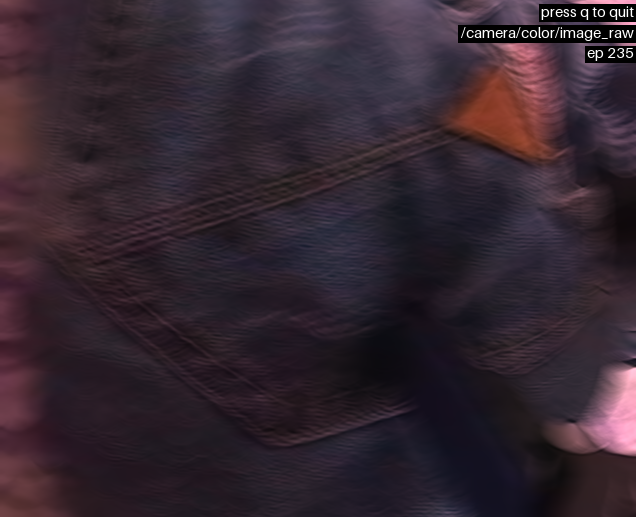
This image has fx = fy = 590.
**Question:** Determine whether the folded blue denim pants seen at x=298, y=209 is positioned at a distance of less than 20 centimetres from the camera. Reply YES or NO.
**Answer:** YES.

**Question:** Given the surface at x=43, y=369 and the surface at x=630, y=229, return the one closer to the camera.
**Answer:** The surface at x=43, y=369.

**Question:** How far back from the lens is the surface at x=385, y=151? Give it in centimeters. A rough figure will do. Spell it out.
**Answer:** Twelve centimetres.

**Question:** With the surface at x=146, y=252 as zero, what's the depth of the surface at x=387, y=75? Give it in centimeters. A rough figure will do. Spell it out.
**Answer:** Two centimetres.

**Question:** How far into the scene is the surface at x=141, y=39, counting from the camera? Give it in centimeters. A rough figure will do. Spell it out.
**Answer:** Eleven centimetres.

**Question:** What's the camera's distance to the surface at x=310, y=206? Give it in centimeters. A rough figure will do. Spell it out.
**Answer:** Eleven centimetres.

